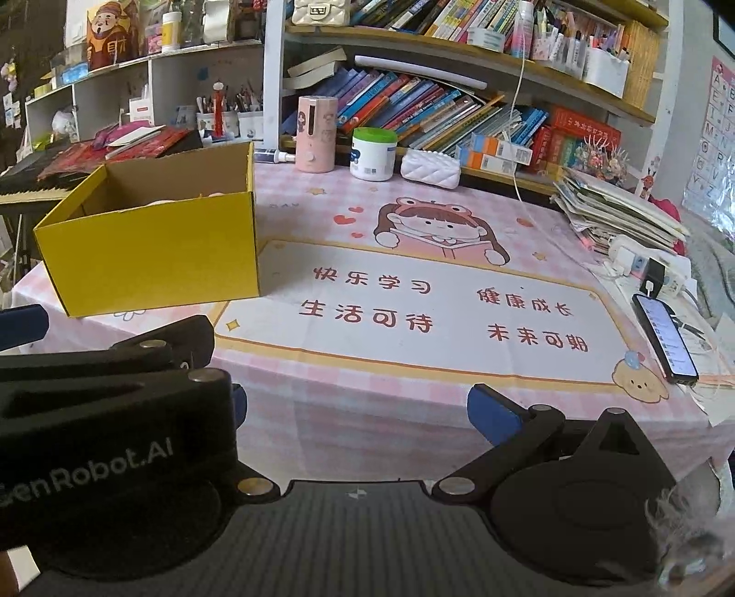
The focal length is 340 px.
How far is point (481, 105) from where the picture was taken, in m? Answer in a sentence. In this image, the depth of point (481, 105) is roughly 0.699 m.
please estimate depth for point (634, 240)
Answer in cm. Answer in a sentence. Point (634, 240) lies at roughly 52.0 cm from the camera.
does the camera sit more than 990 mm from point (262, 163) no
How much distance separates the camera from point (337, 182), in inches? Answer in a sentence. Point (337, 182) appears at a camera distance of 26.3 in.
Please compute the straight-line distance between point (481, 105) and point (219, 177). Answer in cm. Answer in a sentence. The direct distance between point (481, 105) and point (219, 177) works out to 64.3 cm.
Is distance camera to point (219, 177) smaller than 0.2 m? no
